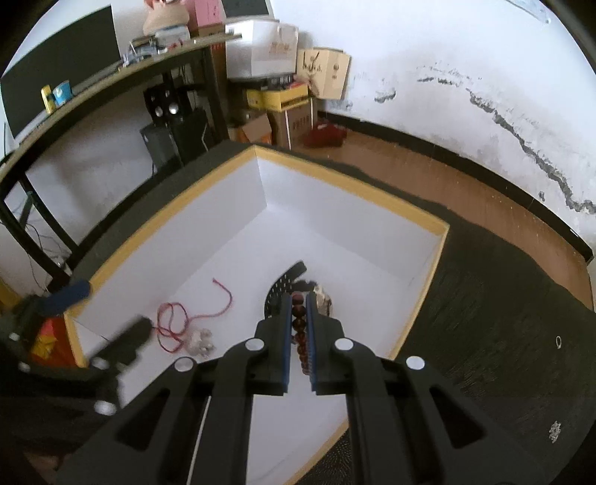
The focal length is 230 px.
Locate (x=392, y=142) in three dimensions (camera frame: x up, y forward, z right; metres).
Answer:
(0.691, 1.349, 0.631)

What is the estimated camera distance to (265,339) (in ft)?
0.270

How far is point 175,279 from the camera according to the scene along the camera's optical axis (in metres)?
0.261

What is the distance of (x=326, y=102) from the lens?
55.94 inches

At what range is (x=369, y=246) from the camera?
0.255m

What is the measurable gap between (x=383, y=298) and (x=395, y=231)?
8.2cm

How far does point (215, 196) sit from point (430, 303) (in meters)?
0.292

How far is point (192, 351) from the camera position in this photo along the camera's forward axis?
21.7cm

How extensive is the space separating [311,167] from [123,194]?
1321mm

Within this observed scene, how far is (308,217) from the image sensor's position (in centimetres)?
29.6

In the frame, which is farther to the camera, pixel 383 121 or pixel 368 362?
pixel 383 121

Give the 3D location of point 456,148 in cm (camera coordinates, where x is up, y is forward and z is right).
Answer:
(59.9, 108.4, 98.0)

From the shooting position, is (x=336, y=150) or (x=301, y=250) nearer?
(x=301, y=250)

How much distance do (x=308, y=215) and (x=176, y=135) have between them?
86.6cm

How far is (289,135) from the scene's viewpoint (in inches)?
49.43

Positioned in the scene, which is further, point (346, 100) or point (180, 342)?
point (346, 100)

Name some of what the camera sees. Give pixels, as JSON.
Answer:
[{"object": "beaded bracelet", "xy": [300, 336]}]

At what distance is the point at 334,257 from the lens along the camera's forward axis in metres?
0.285
